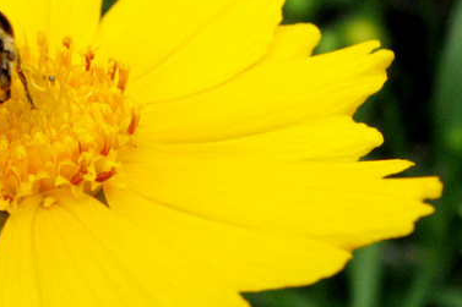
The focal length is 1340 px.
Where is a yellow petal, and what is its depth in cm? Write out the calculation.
Position in the image: (284, 192)
Endpoints: (123, 173), (431, 209)
Apparent size = sqrt((431 - 123)**2 + (209 - 173)**2) = 310 px
True size ~ 1.7 cm
Distance from the camera = focal length * true size / apparent size = 1340 * 1.7 / 310 = 7.3 cm
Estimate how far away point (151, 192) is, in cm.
7.6
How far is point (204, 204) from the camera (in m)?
0.07
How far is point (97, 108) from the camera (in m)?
0.08
